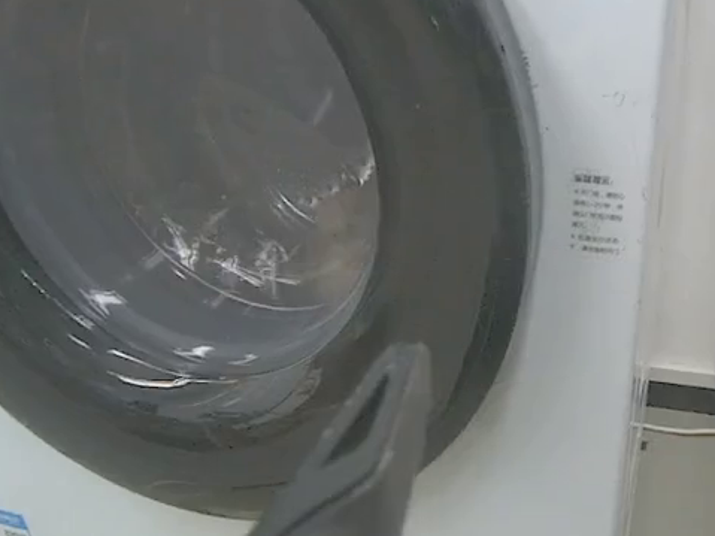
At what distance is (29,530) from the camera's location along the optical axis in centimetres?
74.5

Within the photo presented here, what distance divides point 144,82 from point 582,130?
12.18 inches

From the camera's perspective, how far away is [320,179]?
0.515m

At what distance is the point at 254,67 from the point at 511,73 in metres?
0.197

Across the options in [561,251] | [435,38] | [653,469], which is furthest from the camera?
[653,469]

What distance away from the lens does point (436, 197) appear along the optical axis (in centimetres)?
40.4

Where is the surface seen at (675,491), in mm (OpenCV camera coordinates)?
(392, 283, 844)

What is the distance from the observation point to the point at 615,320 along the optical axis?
0.418m

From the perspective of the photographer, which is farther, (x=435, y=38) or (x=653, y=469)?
(x=653, y=469)

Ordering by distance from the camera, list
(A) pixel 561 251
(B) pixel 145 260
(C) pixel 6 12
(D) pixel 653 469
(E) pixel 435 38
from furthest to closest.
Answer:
(D) pixel 653 469 > (B) pixel 145 260 > (C) pixel 6 12 > (A) pixel 561 251 > (E) pixel 435 38

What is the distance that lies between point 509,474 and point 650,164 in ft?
0.780

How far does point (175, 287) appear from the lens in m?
0.614

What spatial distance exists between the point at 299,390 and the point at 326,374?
0.094 feet

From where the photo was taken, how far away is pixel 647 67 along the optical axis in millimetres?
363

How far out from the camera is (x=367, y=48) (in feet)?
1.331

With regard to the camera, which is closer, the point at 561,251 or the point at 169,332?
the point at 561,251

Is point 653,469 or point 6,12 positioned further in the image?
point 653,469

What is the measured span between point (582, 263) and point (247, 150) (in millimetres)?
246

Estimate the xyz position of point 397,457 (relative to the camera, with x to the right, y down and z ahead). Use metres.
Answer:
(0.005, 0.024, 0.095)

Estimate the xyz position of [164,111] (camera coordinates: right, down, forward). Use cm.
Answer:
(-12.5, -10.5, 55.6)

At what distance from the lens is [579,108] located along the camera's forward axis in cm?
38.6

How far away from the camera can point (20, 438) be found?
0.690 meters

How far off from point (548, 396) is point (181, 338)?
29.2cm
